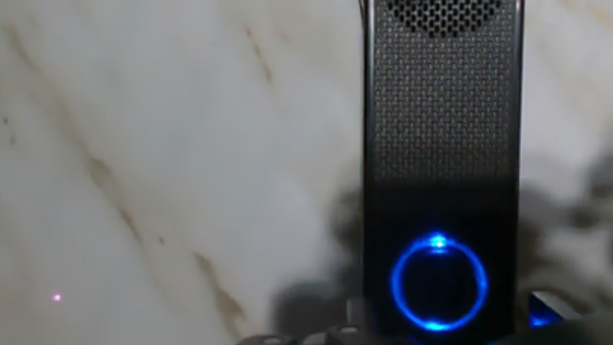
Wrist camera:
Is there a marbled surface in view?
Yes, there is a pale surface with brownish veins.
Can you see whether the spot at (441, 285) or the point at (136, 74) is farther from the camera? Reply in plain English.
It's the point at (136, 74).
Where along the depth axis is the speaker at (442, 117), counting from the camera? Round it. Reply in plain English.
Somewhere near 26cm.
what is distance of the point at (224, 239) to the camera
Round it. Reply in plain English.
33cm.
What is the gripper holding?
The gripper doesn't appear to be clearly holding anything.
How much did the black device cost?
The photo doesn't show what the black device cost, so I can't tell.
